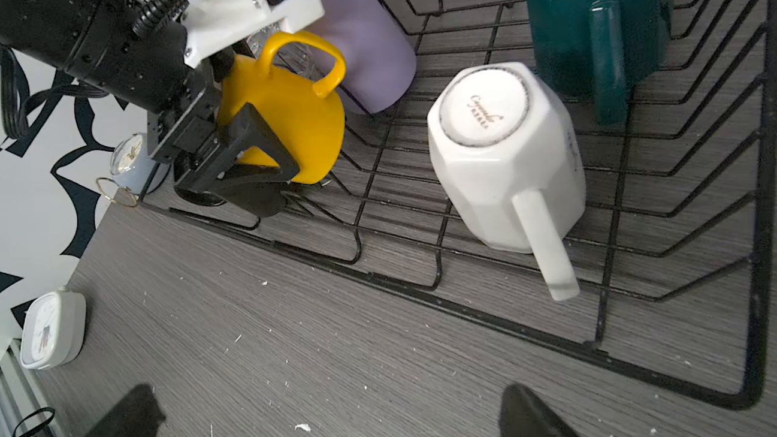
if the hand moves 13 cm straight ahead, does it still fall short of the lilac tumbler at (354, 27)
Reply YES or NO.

YES

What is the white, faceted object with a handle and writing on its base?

An upside-down mug.

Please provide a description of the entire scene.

A black wire rack stands on a grey, wood-grained surface and holds several pieces of drinkware, including an upside-down white mug, a teal mug and a lilac vessel. A black robotic gripper is positioned at a yellow mug near the left side of the rack. A small white container and a black-and-white patterned surface are visible at the far left.

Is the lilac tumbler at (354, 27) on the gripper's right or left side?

right

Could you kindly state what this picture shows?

The picture shows a robotic gripper at a yellow mug beside other drinkware in a black wire rack on a grey surface.

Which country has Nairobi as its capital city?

Nairobi is the capital city of Kenya.

